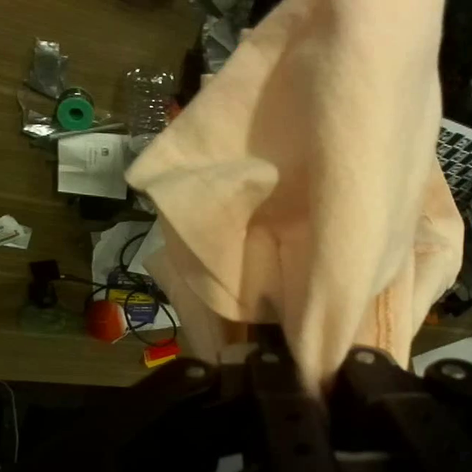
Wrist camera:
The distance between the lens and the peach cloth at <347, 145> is 12.1 cm.
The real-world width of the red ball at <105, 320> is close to 7.2 cm.
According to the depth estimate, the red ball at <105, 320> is 97.9 cm from the camera.
